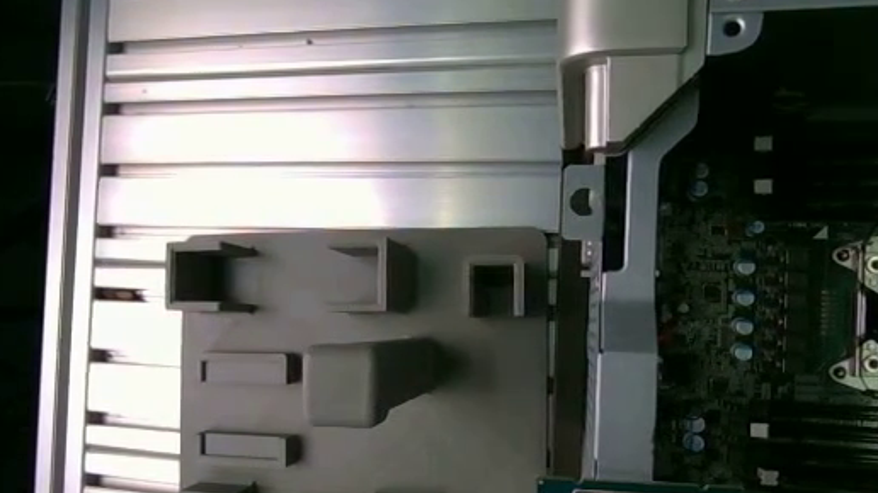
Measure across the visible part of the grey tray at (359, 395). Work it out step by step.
Real span ≈ 20.1 cm
Edge pixels: (182, 415), (547, 415)
Span in the image = 547 - 182 = 365 px
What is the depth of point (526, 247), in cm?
33.8
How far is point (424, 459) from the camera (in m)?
0.351
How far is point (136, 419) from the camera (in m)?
0.393
